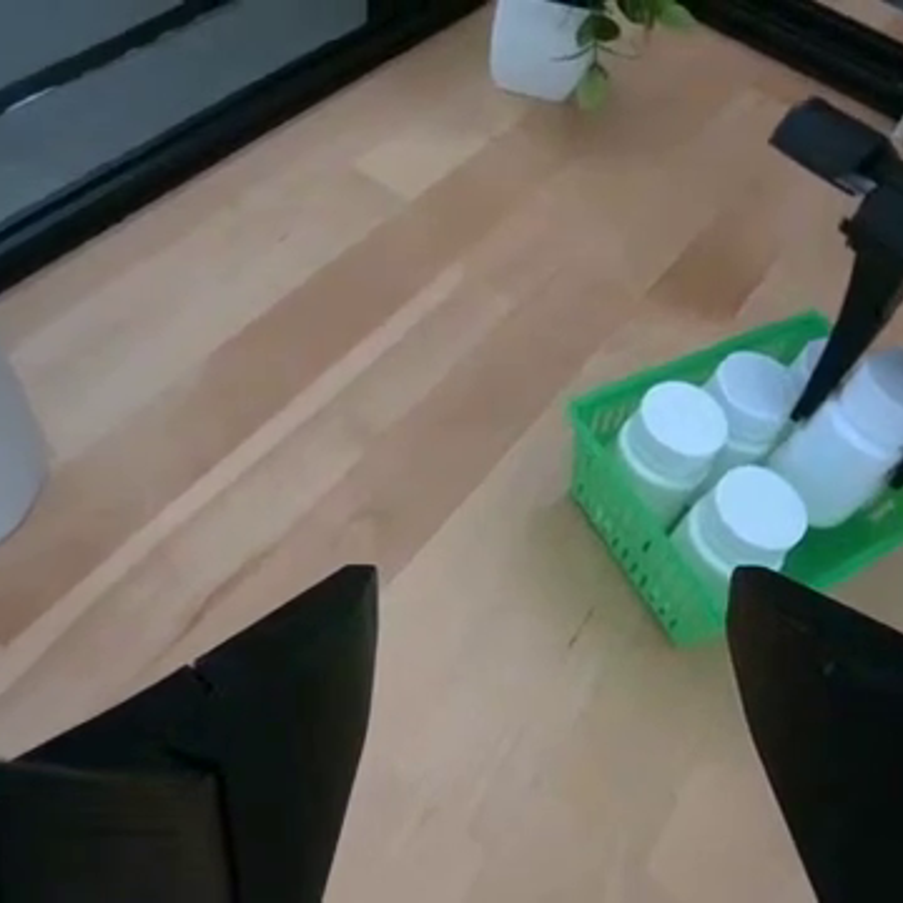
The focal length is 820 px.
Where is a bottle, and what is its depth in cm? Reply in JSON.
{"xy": [834, 460], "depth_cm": 31.3}
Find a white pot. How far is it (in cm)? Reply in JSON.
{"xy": [538, 71], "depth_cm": 53.3}
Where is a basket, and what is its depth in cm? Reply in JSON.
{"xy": [605, 402], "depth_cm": 34.2}
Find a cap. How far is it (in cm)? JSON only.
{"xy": [894, 397], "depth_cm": 29.3}
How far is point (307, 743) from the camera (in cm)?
8.0
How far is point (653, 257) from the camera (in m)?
0.49
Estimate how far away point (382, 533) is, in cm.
35.6
